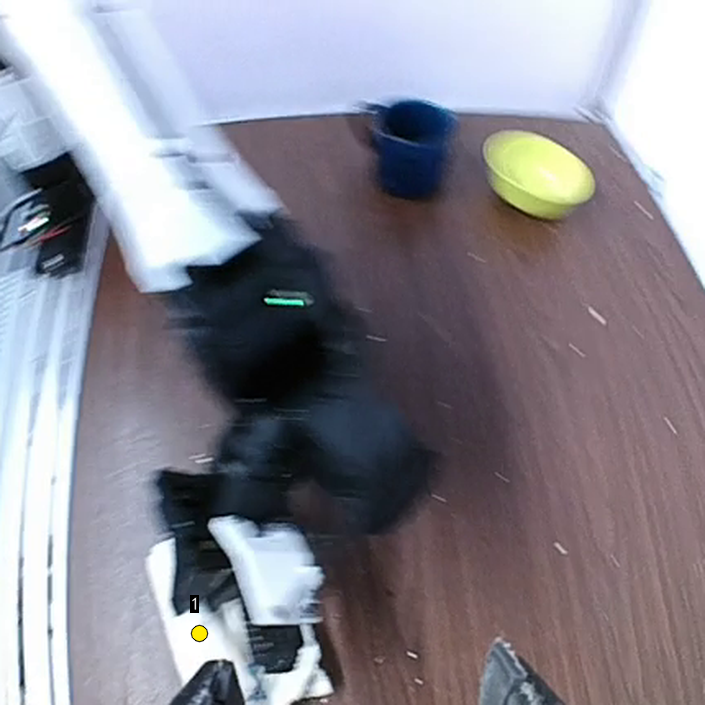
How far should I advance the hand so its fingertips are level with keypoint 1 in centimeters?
21.5
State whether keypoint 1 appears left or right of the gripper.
left
